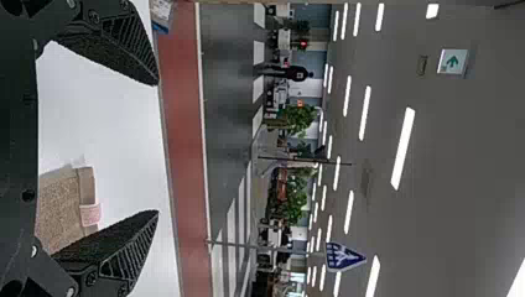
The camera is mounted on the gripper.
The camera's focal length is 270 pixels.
Q1. Which one is closer up, the blue triangular sign seen at column 343, row 256 or the green-and-white sign seen at column 452, row 61?
(A) the green-and-white sign
(B) the blue triangular sign
A1. (A)

Q2. teleop here, will the green-and-white sign seen at column 452, row 61 fit between the pads at 0.16 meters open?
(A) Yes
(B) No
A2. (B)

